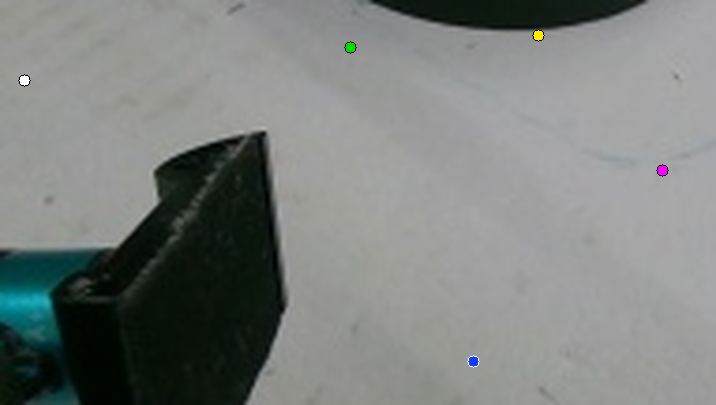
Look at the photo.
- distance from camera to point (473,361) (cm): 17
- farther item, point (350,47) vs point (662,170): point (350,47)
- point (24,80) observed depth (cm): 24
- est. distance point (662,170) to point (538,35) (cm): 6
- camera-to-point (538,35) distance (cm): 24
